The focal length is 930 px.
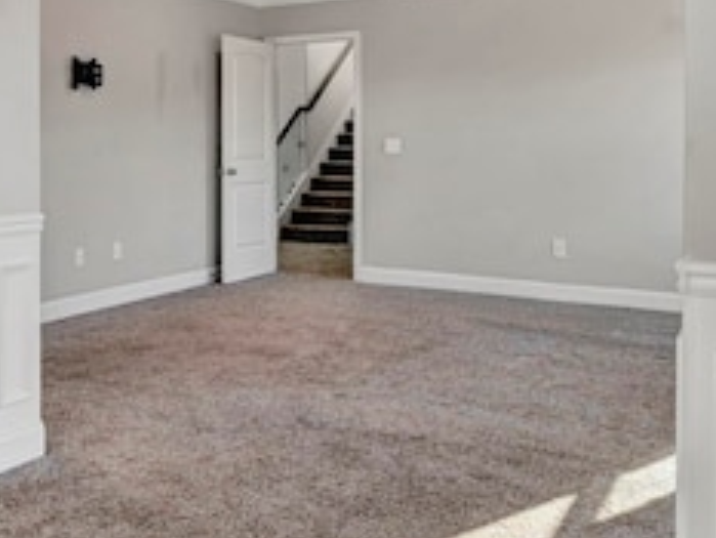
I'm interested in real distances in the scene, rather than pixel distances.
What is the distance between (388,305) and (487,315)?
69 centimetres

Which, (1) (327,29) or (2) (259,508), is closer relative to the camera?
(2) (259,508)

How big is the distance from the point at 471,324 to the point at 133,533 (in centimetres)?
370

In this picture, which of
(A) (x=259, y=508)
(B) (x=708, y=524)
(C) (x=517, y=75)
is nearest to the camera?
(B) (x=708, y=524)

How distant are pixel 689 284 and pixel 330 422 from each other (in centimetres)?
217

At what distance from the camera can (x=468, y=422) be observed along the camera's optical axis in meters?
4.16

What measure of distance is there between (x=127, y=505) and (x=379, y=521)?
80cm

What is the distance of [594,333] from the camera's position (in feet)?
19.9

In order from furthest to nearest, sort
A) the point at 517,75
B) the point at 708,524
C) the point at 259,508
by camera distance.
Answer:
the point at 517,75
the point at 259,508
the point at 708,524

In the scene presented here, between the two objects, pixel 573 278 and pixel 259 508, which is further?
pixel 573 278

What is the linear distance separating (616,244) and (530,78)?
137cm

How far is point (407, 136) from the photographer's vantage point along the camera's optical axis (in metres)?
7.70

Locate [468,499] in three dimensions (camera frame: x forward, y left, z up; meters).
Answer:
(3.31, -0.34, -0.75)

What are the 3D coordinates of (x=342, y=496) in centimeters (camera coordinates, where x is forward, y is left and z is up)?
(326, 7, -75)

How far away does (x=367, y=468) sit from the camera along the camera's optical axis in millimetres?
3540

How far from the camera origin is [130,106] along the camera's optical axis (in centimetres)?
668

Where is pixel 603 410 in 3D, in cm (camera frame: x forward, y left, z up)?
(445, -105, -60)

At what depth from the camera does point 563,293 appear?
23.8ft

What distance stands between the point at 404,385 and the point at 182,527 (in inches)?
77.3

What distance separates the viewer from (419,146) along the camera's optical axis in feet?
25.1

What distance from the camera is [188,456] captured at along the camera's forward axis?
3.54 meters

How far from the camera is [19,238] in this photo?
10.7 ft
